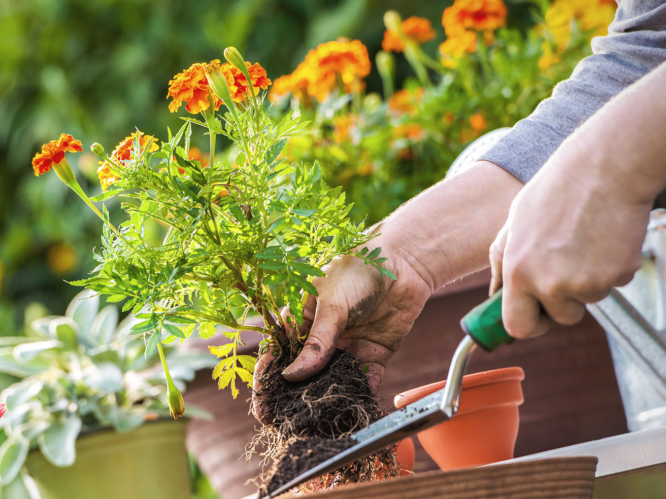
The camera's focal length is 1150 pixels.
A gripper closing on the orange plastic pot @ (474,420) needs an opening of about 9 centimeters.
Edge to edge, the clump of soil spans 10 centimeters.
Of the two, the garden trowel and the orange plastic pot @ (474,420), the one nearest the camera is the garden trowel.
